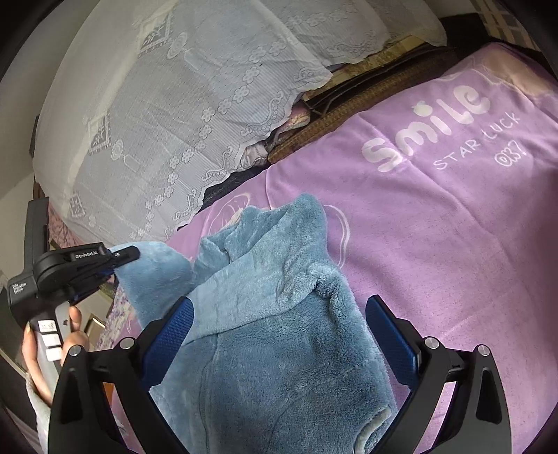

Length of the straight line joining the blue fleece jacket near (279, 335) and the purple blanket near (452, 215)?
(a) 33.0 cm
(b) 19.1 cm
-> (b)
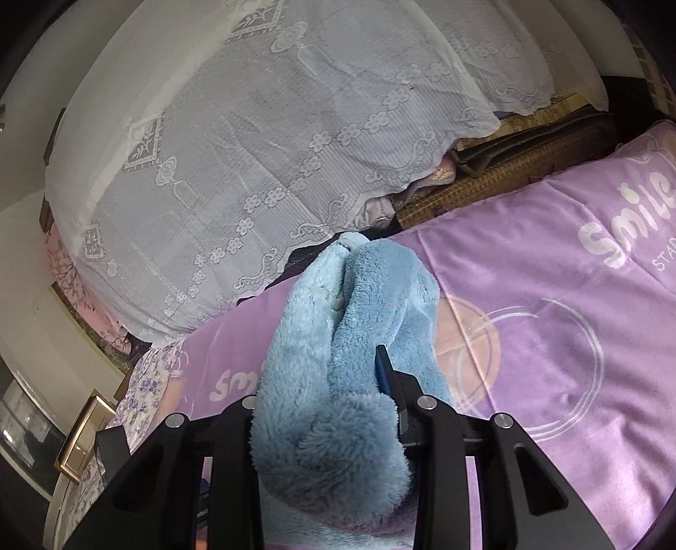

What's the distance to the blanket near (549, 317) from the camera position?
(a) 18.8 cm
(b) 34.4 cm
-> (a)
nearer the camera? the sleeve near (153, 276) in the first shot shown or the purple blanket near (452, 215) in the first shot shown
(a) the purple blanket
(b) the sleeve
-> (a)
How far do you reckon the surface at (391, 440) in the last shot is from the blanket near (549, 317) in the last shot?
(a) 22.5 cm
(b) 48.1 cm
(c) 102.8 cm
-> (a)
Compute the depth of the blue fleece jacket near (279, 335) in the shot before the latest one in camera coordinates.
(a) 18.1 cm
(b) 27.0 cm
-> (a)
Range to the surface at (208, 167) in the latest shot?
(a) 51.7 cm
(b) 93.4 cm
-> (a)
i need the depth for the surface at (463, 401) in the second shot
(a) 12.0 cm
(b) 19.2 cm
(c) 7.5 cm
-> (b)
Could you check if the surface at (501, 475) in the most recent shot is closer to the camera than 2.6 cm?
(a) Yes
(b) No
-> (b)
